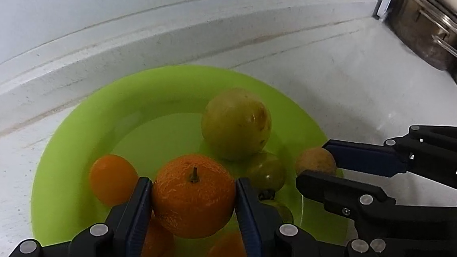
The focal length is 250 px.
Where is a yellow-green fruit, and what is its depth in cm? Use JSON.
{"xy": [237, 121], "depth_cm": 14.8}
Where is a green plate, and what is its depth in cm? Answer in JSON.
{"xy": [146, 117], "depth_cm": 19.7}
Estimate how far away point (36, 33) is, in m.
0.164
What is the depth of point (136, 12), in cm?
20.2
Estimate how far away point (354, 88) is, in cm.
24.6
